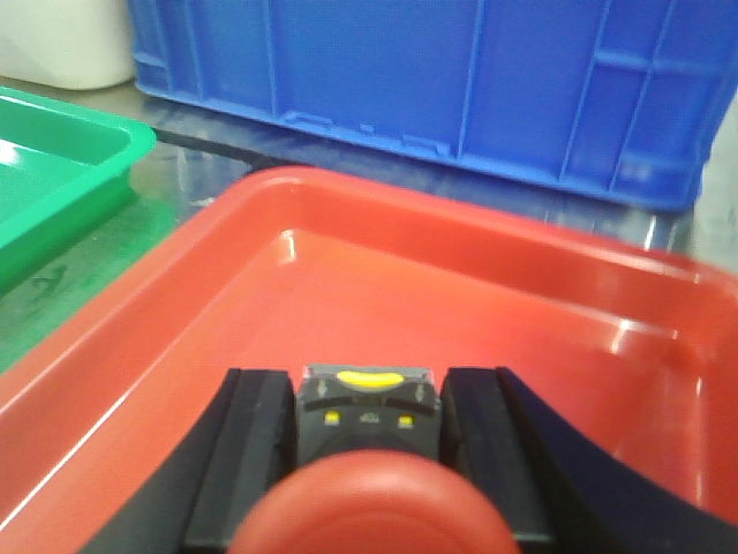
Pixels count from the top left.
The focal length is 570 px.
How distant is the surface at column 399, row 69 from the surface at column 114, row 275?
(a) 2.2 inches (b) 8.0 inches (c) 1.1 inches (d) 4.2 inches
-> b
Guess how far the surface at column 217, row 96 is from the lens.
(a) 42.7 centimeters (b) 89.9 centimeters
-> a
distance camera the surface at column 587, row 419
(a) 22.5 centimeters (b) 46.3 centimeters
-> a
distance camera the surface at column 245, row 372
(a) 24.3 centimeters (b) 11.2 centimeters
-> b
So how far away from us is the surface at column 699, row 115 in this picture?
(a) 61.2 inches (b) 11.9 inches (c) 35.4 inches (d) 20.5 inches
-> b
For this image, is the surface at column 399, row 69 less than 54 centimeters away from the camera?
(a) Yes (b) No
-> a
